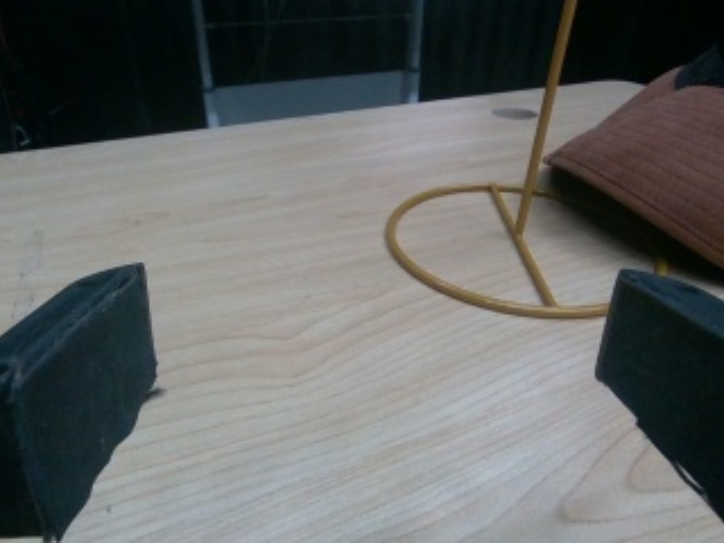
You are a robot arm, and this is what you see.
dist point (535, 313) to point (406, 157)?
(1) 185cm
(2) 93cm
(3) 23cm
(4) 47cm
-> 3
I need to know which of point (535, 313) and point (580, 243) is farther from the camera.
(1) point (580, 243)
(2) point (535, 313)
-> 1
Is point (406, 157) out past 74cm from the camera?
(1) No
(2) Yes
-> 1
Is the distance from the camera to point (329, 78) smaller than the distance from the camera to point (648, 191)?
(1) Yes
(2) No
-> 2
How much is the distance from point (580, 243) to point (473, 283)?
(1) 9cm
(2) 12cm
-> 1
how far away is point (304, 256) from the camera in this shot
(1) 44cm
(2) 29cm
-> 2
